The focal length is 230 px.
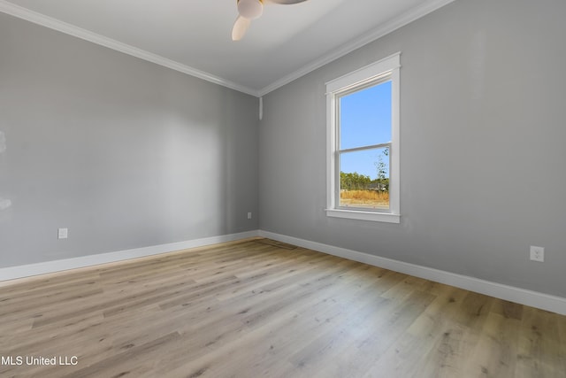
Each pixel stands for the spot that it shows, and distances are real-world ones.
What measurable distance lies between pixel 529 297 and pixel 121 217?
13.4ft

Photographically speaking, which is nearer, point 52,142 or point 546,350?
point 546,350

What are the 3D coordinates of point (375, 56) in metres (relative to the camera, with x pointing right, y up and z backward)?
(1.07, 1.53, -2.66)

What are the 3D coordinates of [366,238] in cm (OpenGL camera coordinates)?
(100, -59, -275)

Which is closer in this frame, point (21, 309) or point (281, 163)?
point (21, 309)

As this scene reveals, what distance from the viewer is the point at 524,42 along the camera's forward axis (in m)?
1.78

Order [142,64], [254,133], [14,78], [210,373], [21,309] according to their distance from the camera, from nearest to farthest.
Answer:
1. [210,373]
2. [21,309]
3. [14,78]
4. [142,64]
5. [254,133]

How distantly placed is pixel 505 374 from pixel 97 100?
4.15m

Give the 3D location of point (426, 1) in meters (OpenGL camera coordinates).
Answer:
(1.37, 1.79, -2.20)

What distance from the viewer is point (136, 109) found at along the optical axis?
3.03 meters

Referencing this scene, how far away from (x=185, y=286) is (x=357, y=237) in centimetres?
198

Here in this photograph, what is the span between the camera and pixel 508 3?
1849 millimetres

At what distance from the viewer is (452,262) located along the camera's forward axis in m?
2.10

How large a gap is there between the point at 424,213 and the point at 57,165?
12.8 ft

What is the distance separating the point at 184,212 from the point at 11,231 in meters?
1.69

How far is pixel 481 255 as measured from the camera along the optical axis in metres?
1.96

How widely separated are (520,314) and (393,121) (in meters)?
1.90

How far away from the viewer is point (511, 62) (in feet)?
5.98

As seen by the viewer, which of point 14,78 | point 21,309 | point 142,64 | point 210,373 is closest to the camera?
point 210,373

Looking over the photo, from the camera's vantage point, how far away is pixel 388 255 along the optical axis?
100 inches

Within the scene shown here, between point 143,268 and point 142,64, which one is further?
point 142,64

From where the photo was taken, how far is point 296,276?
92.4 inches

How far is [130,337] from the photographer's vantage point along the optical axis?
1.37 m
